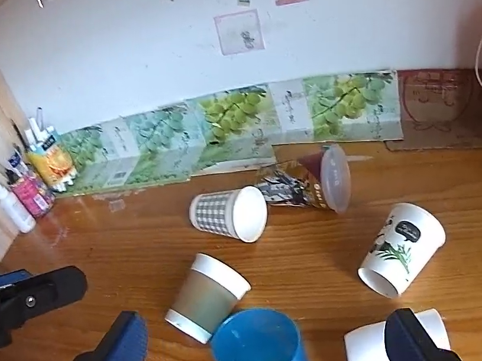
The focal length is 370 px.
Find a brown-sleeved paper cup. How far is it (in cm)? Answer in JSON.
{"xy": [207, 296], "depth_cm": 37.3}
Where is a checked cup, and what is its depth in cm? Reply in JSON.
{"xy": [230, 213], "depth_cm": 44.5}
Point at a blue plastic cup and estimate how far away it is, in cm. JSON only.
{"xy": [265, 355], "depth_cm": 32.4}
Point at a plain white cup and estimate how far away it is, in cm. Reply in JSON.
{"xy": [366, 358], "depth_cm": 28.8}
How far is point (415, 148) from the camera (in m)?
0.53
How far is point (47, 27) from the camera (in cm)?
53.0
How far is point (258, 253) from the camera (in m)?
0.47
